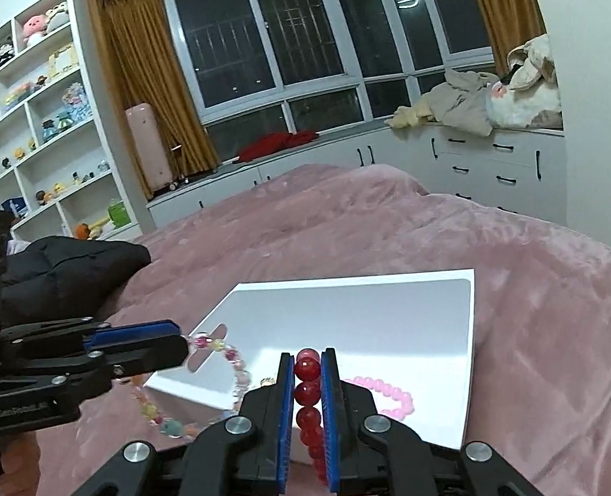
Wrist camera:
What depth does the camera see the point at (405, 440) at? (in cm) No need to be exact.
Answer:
approximately 7cm
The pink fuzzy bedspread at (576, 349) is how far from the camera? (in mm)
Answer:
approximately 233mm
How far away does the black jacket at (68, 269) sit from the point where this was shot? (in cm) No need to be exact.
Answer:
approximately 58cm
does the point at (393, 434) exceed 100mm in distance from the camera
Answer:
no
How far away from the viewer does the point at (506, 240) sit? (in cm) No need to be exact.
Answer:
approximately 46cm
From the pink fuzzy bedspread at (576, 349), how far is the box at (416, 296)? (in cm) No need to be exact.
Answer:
approximately 19cm
